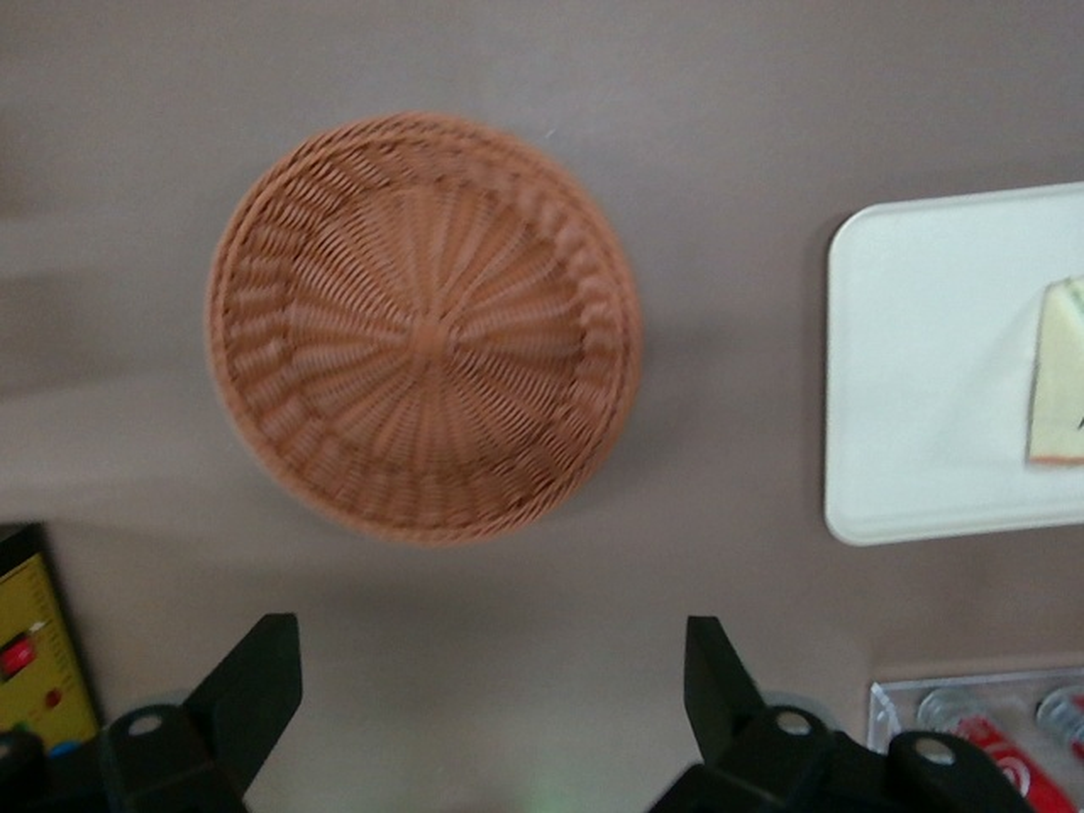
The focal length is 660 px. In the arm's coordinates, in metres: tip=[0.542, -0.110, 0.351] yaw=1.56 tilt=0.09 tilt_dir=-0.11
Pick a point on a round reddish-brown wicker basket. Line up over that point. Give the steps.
Round reddish-brown wicker basket: pixel (424, 312)
Spot straight below the gripper: (531, 369)
Error right in the image ≈ -0.077 m
Error up in the image ≈ 0.043 m
Image right, in the arm's axes = (cos(yaw), sin(yaw)) = (cos(1.56), sin(1.56)) = (0.011, 1.000)
Image up, in the arm's axes = (-sin(yaw), cos(yaw)) = (-1.000, 0.011)
Move = error right × image right + error up × image up = -0.077 × (0.011, 1.000) + 0.043 × (-1.000, 0.011) = (-0.044, -0.077) m
Target = tip + move = (0.542, -0.110) + (-0.044, -0.077) = (0.498, -0.187) m
Distance to move = √((-0.044)² + (-0.077)²) = 0.089 m
Already lined up (within 0.02 m)? 0.089 ≥ 0.02, so no
